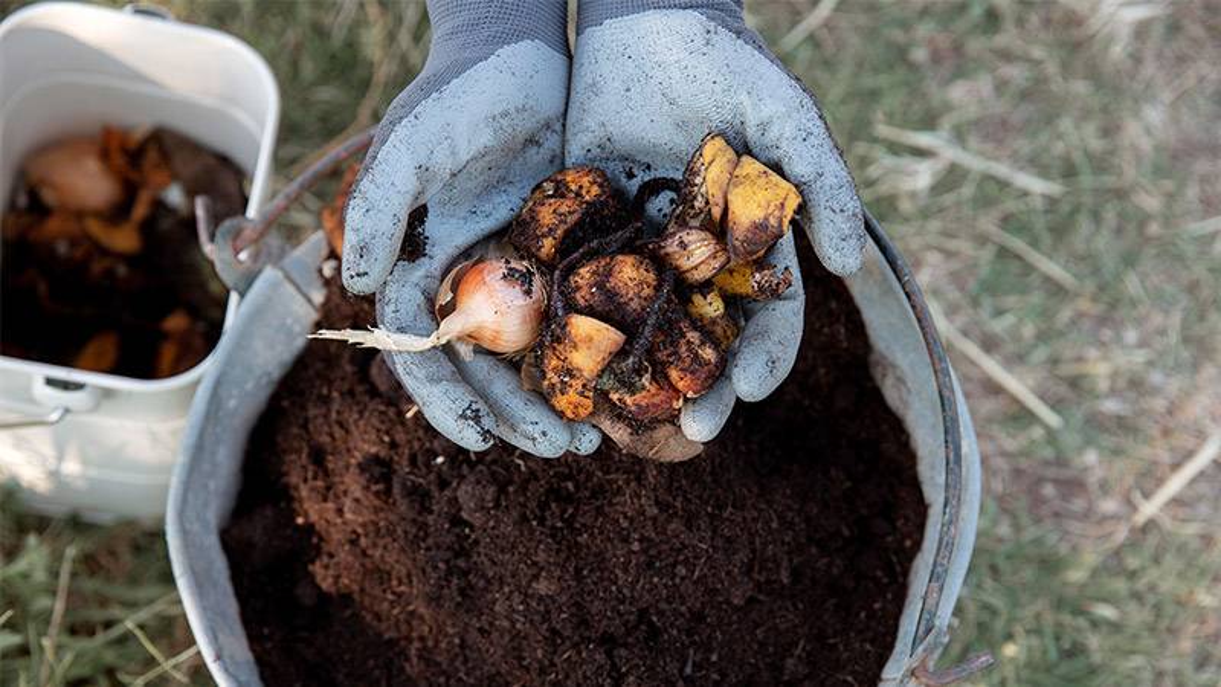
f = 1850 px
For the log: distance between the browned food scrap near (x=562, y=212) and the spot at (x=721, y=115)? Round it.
About 8 centimetres
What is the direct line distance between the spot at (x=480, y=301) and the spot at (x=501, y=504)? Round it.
About 11 centimetres
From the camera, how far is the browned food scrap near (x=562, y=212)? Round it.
About 72 centimetres
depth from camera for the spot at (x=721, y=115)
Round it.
About 74 centimetres
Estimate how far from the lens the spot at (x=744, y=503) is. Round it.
About 78 centimetres
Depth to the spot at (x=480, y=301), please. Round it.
About 69 centimetres
